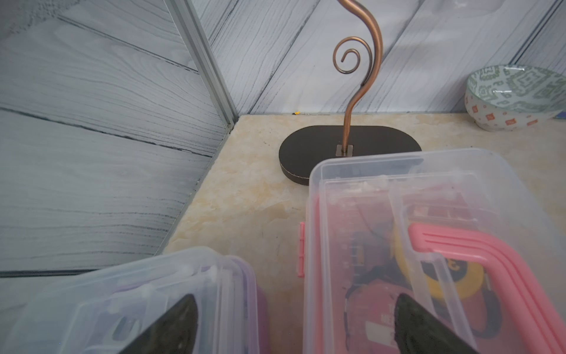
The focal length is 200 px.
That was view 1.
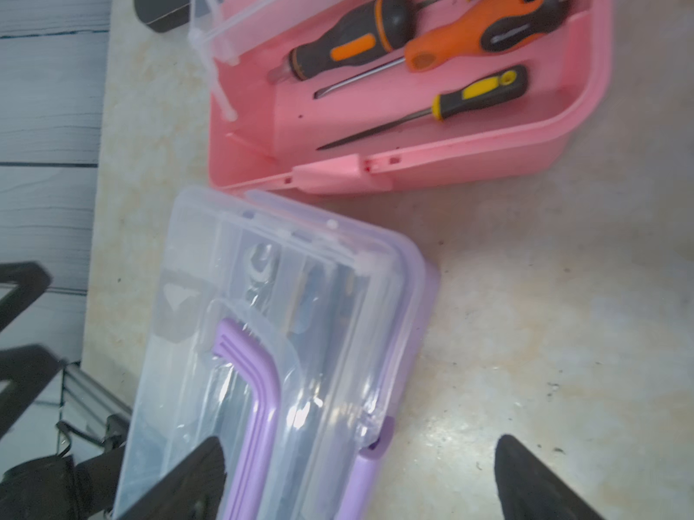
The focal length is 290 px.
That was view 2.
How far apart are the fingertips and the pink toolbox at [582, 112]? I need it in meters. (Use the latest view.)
0.146
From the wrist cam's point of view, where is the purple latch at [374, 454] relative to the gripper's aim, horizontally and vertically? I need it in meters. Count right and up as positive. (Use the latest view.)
+0.006, -0.060
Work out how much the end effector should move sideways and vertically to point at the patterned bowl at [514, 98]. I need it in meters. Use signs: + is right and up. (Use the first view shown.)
+0.339, +0.065
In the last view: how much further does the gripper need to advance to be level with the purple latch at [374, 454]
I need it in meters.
0.032
